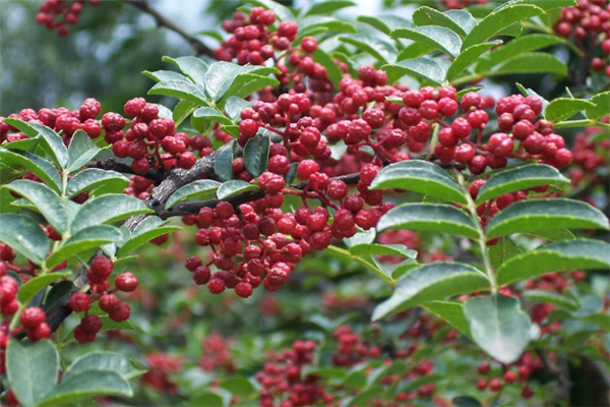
[INFO] object width the stem @ 480,230 (meters): 0.002
[INFO] the green leaf @ 546,217 depth value (meters): 0.264
[INFO] est. length of the green leaf @ 546,217 (meters): 0.031
